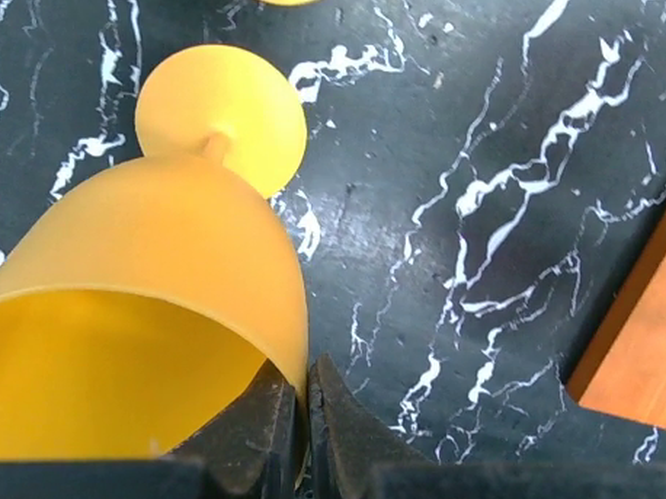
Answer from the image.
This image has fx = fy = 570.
**What is the Euclidean distance between the spot at (511, 86) and the spot at (290, 197) in inches?**
I get 4.8 inches.

**I'm trying to figure out if the spot at (339, 425) or the spot at (511, 86) is closer to the camera. Which?**
The spot at (339, 425) sits closer.

**How far is it from the spot at (339, 425) over to the spot at (53, 12) in inches?**
My estimate is 10.0 inches.

**Q: distance between the spot at (127, 15) and the spot at (487, 170) in inches?**
It's about 7.5 inches.

**Depth reading at the spot at (53, 12) in inches?**
Looks like 10.2 inches.

